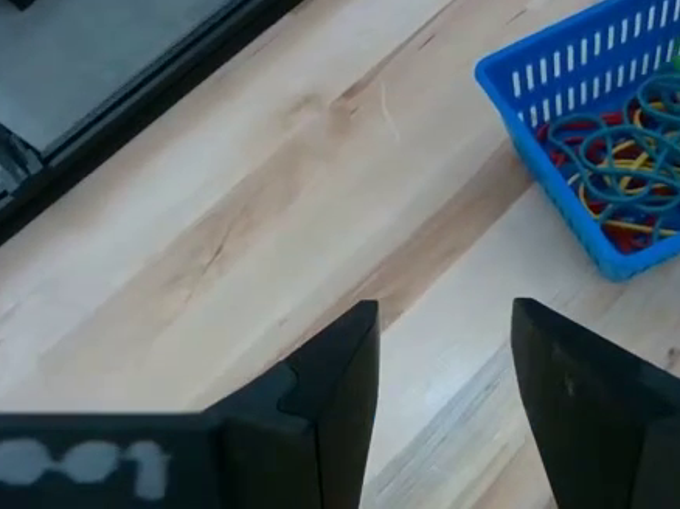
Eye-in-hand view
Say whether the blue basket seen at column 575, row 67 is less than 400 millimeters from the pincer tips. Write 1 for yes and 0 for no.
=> 1
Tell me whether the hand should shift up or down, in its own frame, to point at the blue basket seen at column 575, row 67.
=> up
